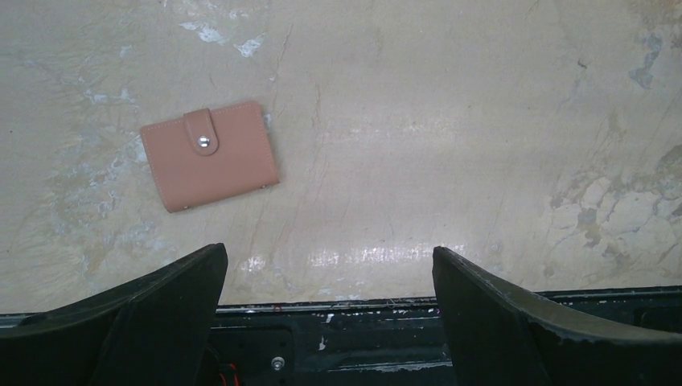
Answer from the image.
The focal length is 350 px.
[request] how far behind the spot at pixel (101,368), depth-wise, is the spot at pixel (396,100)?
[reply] 10.7 inches.
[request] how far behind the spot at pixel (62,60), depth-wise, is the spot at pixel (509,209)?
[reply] 3.2 inches.
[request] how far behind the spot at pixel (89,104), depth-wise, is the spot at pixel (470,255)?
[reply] 2.9 inches.
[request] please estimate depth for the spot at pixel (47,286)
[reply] 12.4 inches.
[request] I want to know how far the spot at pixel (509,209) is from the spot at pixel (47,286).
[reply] 18.3 inches.
